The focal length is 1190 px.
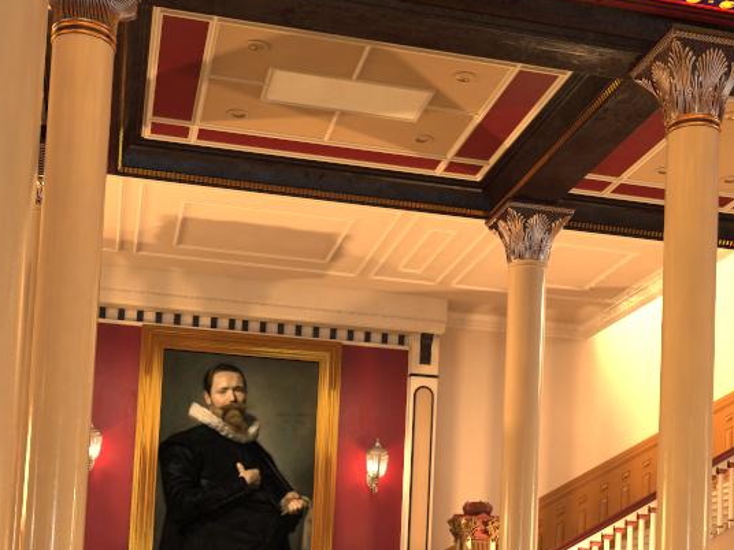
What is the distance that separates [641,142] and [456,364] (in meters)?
6.13

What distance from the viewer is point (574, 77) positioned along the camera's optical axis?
31.3 feet

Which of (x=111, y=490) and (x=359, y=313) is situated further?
(x=359, y=313)

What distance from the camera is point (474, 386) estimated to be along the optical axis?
16211 millimetres

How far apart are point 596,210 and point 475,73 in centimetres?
284

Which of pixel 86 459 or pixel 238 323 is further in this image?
pixel 238 323

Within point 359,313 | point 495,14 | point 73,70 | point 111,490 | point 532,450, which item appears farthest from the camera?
point 359,313

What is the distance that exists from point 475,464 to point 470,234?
3.87 meters

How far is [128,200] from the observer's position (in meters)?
12.8

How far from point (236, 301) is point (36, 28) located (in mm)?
13744

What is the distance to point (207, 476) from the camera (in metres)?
14.8

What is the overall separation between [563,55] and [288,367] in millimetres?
7685

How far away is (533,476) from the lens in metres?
10.6

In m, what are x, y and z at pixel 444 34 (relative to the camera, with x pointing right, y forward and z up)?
(0.49, 8.42, 1.54)

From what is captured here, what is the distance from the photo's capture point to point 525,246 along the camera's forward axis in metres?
11.2

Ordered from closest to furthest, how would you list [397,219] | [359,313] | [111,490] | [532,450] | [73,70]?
1. [73,70]
2. [532,450]
3. [397,219]
4. [111,490]
5. [359,313]

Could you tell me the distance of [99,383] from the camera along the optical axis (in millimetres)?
14900

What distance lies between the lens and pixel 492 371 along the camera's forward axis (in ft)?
53.6

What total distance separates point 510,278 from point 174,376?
18.0 ft

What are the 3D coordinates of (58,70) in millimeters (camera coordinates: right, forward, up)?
(-1793, 7365, 1132)

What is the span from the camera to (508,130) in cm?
1055

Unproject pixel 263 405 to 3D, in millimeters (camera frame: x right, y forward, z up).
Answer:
(-1313, 15246, -1645)

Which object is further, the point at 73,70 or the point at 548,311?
the point at 548,311
